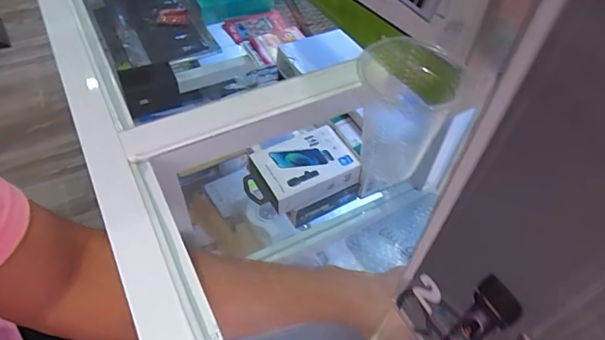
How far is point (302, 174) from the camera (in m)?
0.526
